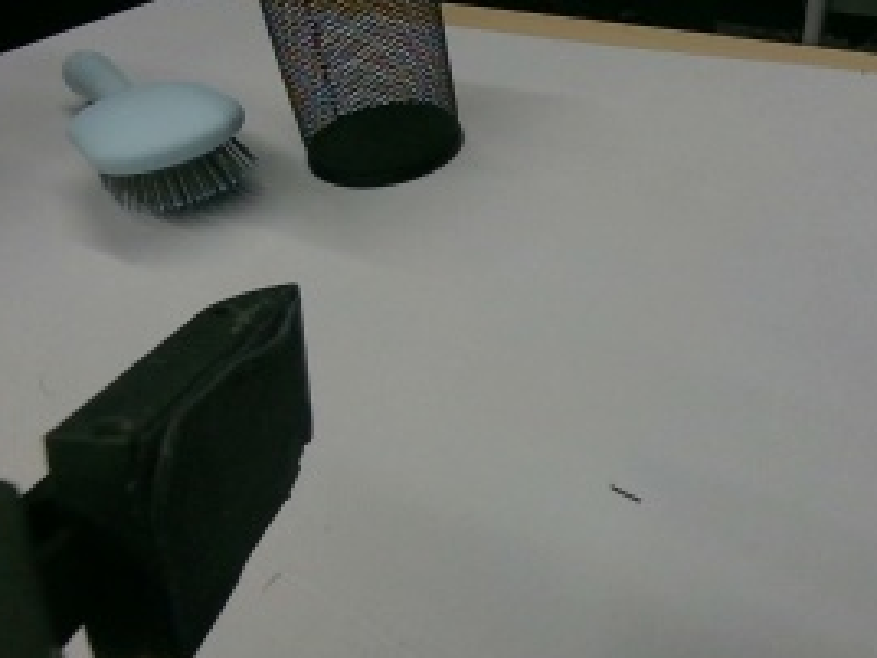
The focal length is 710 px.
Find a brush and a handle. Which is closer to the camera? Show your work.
Brush: at (155, 132), depth ≈ 31.7 cm
Handle: at (96, 80), depth ≈ 41.7 cm
Depths: 31.7 < 41.7
Closer to the camera: brush
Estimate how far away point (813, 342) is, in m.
0.246
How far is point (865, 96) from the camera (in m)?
0.387
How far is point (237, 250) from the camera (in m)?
0.317
